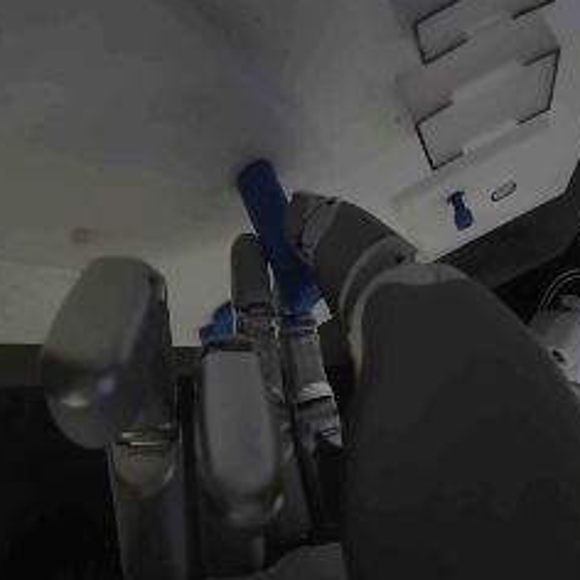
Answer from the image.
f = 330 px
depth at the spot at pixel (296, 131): 122mm
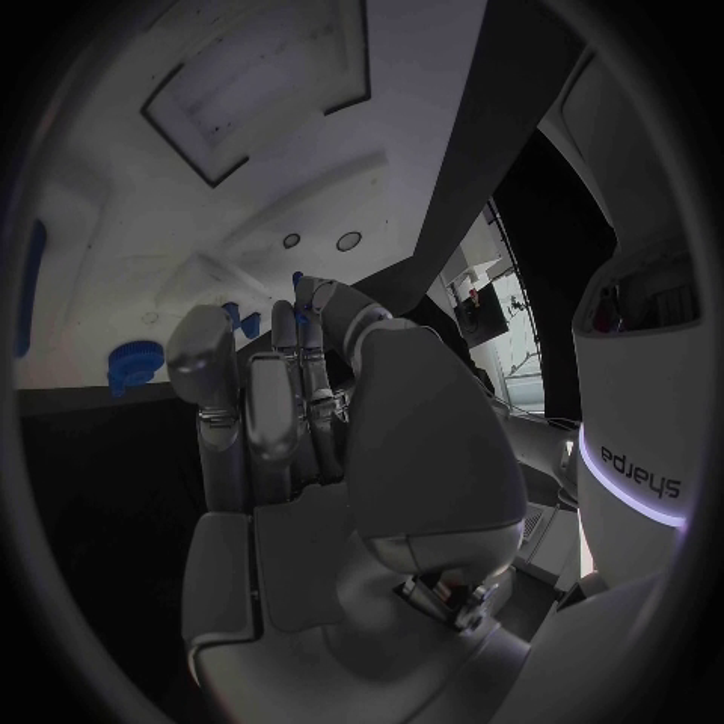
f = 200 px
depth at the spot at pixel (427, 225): 199mm
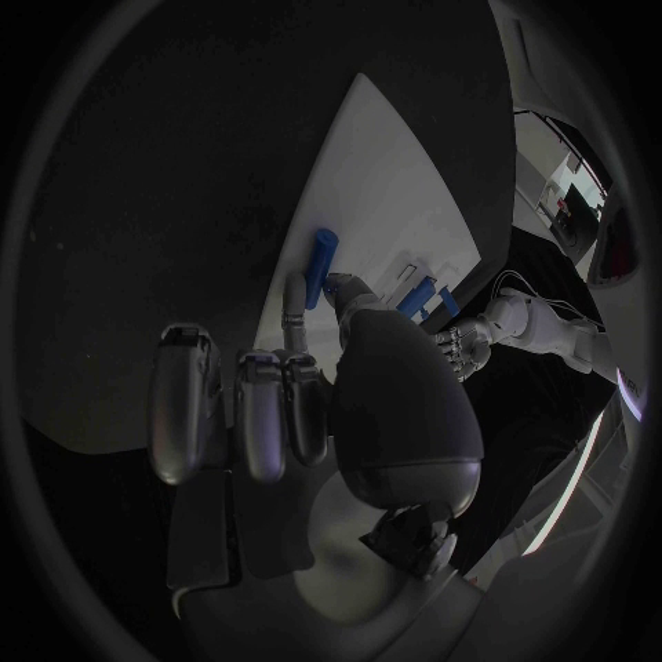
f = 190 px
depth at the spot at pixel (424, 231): 151mm
